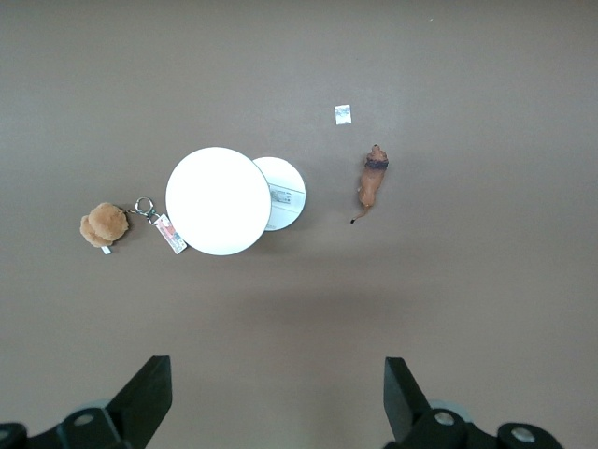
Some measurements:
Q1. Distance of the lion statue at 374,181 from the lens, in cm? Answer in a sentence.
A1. The distance between the lens and the lion statue at 374,181 is 54.4 cm.

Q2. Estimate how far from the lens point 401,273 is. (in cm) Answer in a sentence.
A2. Seen from the camera, point 401,273 lies at a depth of 61.4 cm.

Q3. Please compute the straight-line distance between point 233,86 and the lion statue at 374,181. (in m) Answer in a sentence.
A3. Going straight from point 233,86 to the lion statue at 374,181 covers 0.274 m.

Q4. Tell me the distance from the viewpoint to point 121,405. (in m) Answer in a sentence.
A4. Point 121,405 has a depth from the camera of 0.114 m.

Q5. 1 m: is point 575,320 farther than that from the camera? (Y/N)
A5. N

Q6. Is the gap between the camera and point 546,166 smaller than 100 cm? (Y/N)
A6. Y

